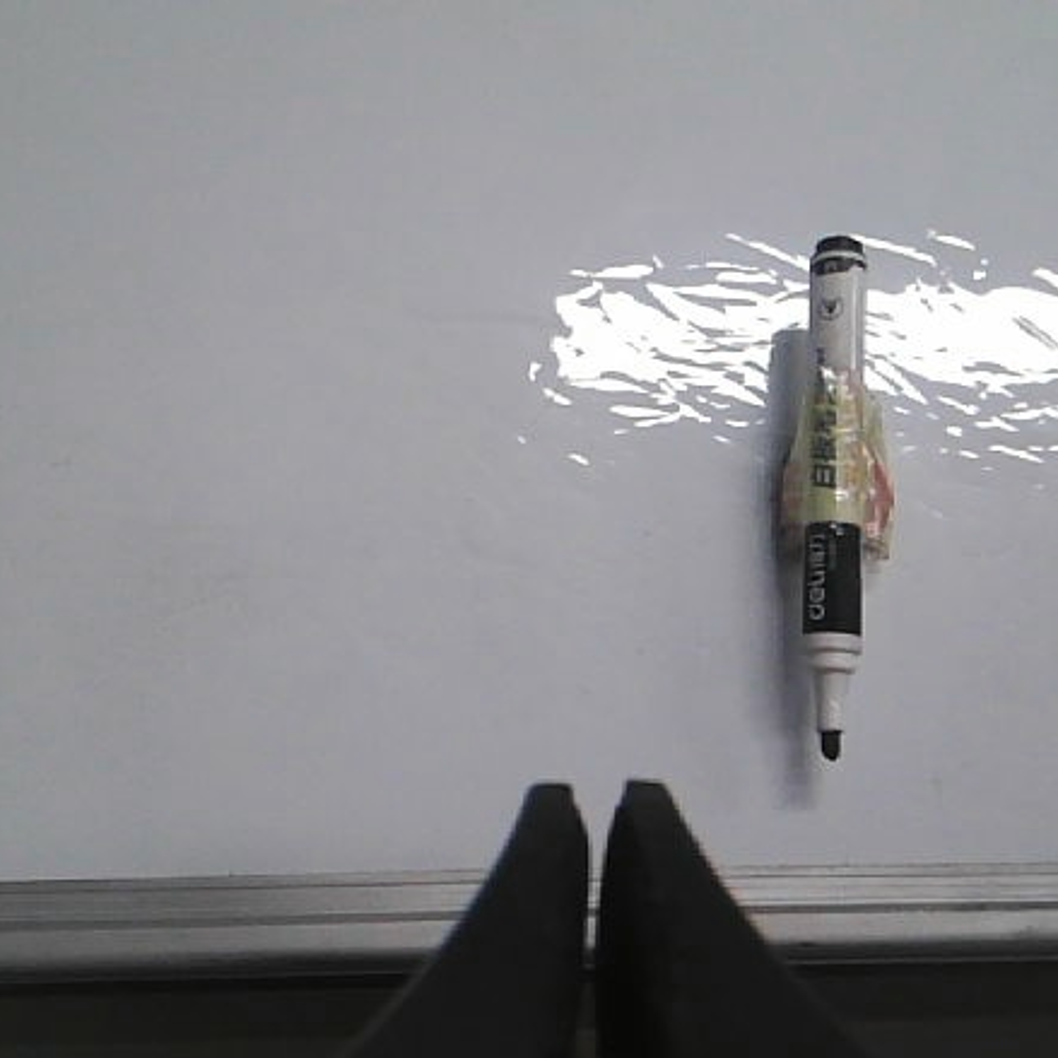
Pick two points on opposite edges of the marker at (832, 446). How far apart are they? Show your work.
Physical span ≈ 12.2 cm
Edge pixels: (824, 239), (843, 695)
Apparent span = √((843 - 824)² + (695 - 239)²) = 456 px
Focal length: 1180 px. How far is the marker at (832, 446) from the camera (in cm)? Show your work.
Distance from the camera = focal length · physical span / apparent span = 1180 · 12.2 / 456 = 31.6 cm
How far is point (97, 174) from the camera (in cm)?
34.0
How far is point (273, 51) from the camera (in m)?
0.36
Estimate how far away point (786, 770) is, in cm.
29.8
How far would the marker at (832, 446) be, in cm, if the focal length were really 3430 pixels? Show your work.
Distance from the camera = focal length · physical span / apparent span = 3430 · 12.2 / 456 = 91.8 cm
